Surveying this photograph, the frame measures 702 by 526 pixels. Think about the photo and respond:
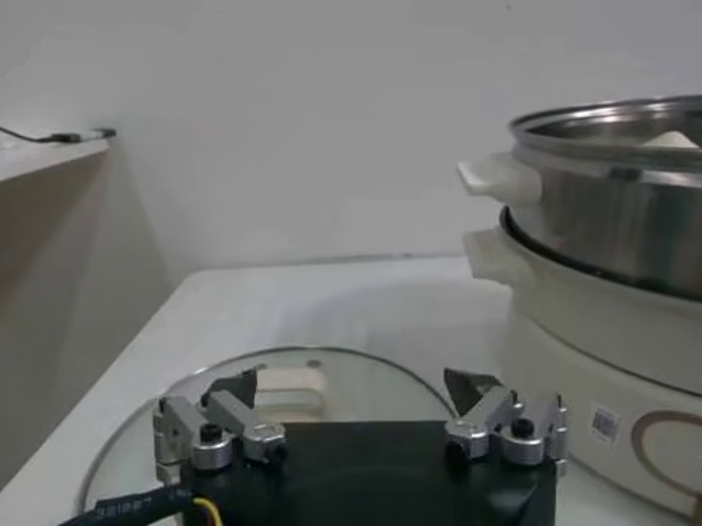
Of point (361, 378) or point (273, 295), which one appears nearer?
point (361, 378)

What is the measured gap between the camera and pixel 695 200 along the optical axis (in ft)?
0.733

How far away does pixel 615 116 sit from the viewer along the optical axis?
0.426m

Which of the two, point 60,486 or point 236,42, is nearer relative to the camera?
point 60,486

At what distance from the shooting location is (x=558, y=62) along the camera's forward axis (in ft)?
1.974

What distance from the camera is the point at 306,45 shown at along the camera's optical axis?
61.1 centimetres

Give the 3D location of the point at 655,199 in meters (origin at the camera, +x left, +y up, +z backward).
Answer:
(-0.148, 0.031, -0.235)

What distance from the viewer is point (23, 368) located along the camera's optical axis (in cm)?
81.8

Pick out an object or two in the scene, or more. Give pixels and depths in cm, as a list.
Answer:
- steamer (666,215): 23.4 cm

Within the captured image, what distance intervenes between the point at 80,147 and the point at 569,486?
2.159ft

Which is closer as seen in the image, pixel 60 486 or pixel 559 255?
pixel 559 255

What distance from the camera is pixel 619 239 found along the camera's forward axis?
10.07 inches

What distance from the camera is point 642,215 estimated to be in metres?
0.242

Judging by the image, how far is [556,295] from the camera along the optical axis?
1.003 ft

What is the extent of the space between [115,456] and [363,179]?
1.517ft

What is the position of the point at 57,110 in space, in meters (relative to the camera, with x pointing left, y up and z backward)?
(0.429, 0.222, -0.662)

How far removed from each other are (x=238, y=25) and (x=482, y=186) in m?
0.460

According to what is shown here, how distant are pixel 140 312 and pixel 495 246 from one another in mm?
624
